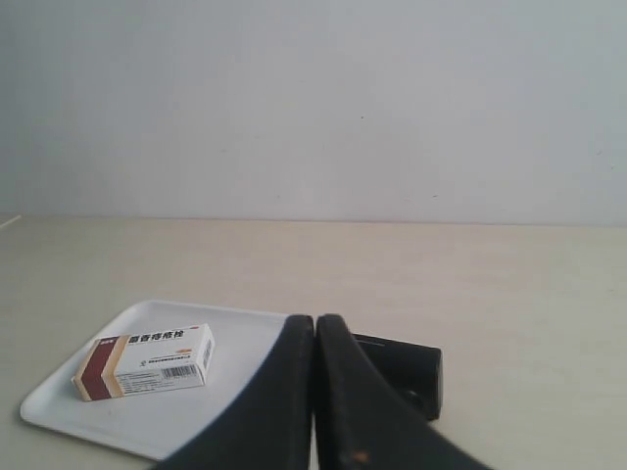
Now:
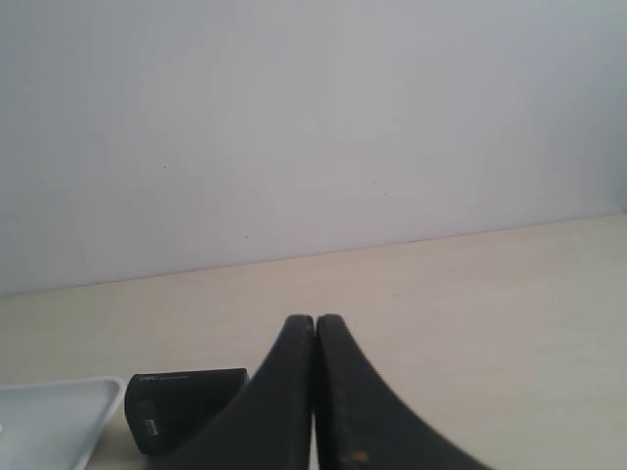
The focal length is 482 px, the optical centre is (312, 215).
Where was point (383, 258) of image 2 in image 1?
[595, 242]
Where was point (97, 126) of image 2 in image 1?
[305, 73]
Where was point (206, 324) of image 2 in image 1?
[389, 282]
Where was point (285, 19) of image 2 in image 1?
out of view
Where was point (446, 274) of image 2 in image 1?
out of view
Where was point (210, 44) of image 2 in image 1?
out of view
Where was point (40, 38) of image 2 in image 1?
out of view
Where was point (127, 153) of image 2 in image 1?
[330, 101]
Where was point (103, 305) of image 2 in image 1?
[294, 242]
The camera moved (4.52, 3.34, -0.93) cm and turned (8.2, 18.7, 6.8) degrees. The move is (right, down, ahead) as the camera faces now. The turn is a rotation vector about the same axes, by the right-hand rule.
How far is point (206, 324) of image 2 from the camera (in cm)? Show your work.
In image 1: (389, 282)
Lens distortion: small
Without the rotation = (389, 282) rotated by (-8.2, -18.7, -6.8) degrees = (242, 354)
Parallax in x = 242 − 206 = 36 px
Pixels from centre = 242 − 312 = -70 px
Depth = (focal length × move right − pixels from centre × move ahead) / parallax = (482 × 4.52 − (-70) × (-0.93)) / 36 = (2178.64 − 65.1) / 36 = 2113.54 / 36 = 58.7 cm
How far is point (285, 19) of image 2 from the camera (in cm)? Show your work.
In image 1: out of view, so can't triangulate
Depth by eye ≈ 58.2 cm
